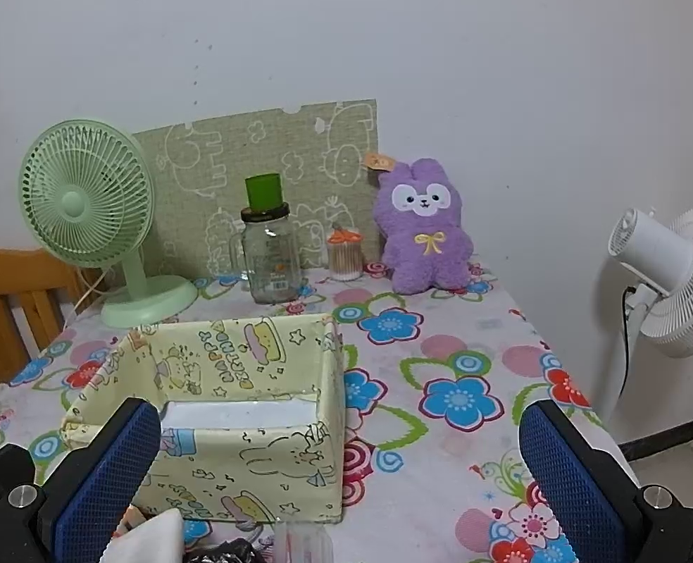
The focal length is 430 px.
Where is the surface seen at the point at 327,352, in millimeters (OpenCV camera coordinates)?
(-14, 53, 321)

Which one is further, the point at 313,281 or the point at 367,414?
the point at 313,281

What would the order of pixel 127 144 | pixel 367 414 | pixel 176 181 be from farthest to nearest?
pixel 176 181
pixel 127 144
pixel 367 414

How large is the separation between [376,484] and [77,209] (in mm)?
489

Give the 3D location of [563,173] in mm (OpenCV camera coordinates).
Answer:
(402, -199, 716)

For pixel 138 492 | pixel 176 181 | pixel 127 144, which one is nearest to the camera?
pixel 138 492

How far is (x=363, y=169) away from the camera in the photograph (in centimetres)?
71.5

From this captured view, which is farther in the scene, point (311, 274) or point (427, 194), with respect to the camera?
point (311, 274)

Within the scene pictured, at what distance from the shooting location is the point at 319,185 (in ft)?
2.376

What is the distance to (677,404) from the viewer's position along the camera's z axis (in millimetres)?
963

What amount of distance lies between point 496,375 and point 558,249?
1.499 feet

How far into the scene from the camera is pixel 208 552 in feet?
0.698

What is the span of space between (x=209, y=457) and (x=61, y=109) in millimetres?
743

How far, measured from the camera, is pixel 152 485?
0.260m

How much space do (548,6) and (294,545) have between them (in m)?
0.849

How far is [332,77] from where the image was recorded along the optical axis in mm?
655

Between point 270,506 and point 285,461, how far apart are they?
5.0 centimetres

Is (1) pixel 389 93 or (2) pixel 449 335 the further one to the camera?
(1) pixel 389 93

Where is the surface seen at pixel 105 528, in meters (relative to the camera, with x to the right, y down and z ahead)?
(-0.051, 0.053, 0.072)

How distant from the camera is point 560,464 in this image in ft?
0.274

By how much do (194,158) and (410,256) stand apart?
40.5cm

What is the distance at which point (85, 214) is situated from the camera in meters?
0.497

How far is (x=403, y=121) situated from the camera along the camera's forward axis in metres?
0.684
